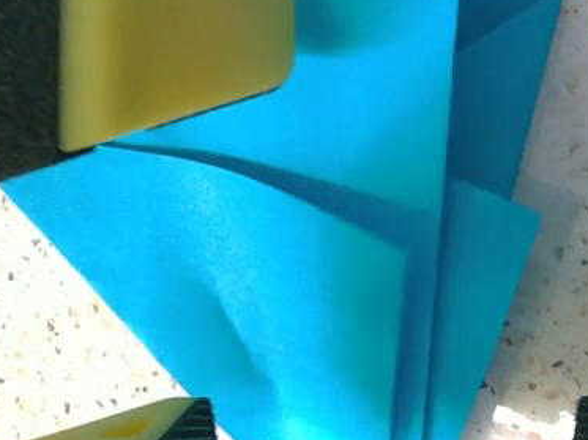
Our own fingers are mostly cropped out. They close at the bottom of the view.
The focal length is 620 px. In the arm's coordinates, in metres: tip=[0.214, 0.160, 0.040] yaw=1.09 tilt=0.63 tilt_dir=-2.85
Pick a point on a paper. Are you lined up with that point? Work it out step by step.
Paper: pixel (336, 286)
Where the gripper would land if it went straight down: (460, 375)
Gap right in the picture ≈ -0.024 m
Gap up in the picture ≈ 0.017 m
Picture right, in the arm's axes = (cos(yaw), sin(yaw)) = (cos(1.09), sin(1.09)) = (0.462, 0.887)
Picture up, in the arm's axes = (-sin(yaw), cos(yaw)) = (-0.887, 0.462)
Move = gap right × picture right + gap up × picture up = -0.024 × (0.462, 0.887) + 0.017 × (-0.887, 0.462) = (-0.026, -0.013) m
New position = tip + move = (0.214, 0.160) + (-0.026, -0.013) = (0.188, 0.147) m
Length of the move = √((-0.026)² + (-0.013)²) = 0.029 m
Lined up (within 0.02 m)? 0.029 ≥ 0.02, so no
